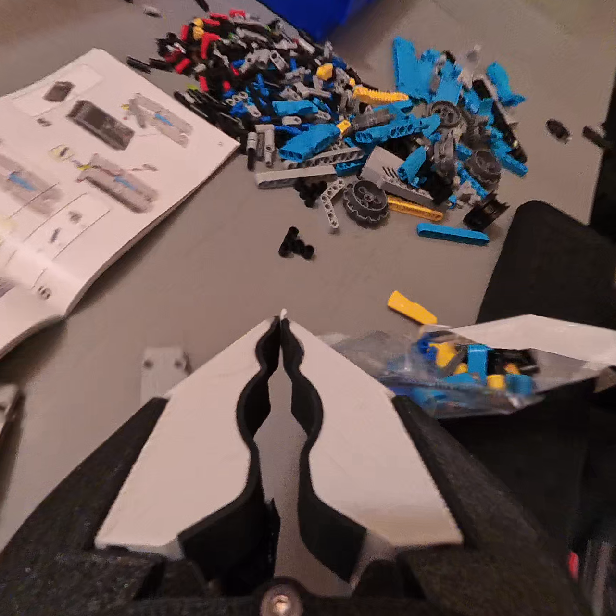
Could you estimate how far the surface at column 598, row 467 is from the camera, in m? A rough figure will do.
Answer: Somewhere near 0.28 m.
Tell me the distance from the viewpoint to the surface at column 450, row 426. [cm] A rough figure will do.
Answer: It's roughly 25 cm from the lens.
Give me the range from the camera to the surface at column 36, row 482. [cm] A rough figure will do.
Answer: Roughly 17 cm.
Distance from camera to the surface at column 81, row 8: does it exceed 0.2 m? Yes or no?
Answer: Yes.
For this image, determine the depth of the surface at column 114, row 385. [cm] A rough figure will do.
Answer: 20 cm from the camera.
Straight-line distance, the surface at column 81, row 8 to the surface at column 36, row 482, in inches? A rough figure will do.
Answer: Around 14 in.
